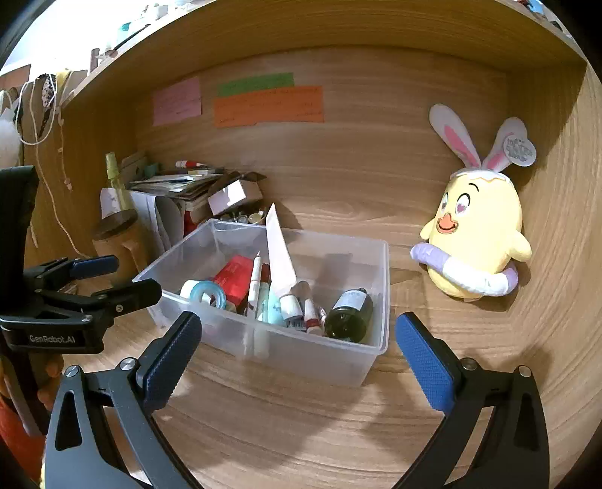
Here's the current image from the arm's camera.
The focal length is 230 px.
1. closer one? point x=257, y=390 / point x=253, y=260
Point x=257, y=390.
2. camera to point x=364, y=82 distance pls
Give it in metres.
Approximately 0.278 metres.
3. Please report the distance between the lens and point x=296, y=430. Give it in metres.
Approximately 0.154 metres.
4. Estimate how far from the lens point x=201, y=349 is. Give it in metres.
Approximately 0.229 metres.
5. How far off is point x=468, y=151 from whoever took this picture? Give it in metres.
Approximately 0.241 metres.
